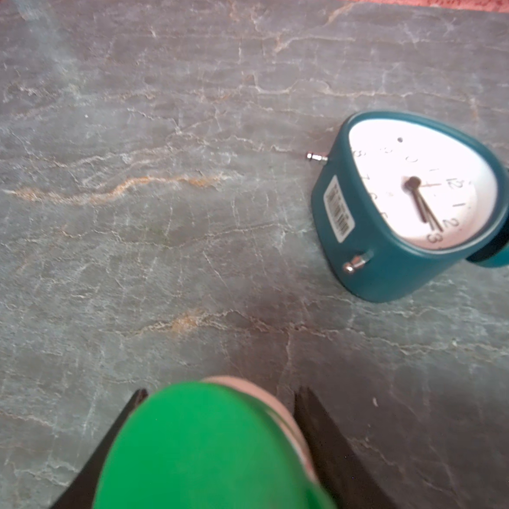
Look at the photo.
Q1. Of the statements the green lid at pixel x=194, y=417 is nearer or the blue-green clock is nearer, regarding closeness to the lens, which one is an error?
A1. the blue-green clock is nearer

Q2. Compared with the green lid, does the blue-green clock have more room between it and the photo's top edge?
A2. no

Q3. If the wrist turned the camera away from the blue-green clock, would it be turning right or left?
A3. left

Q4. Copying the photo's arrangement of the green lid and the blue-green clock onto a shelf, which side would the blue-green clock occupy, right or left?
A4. right

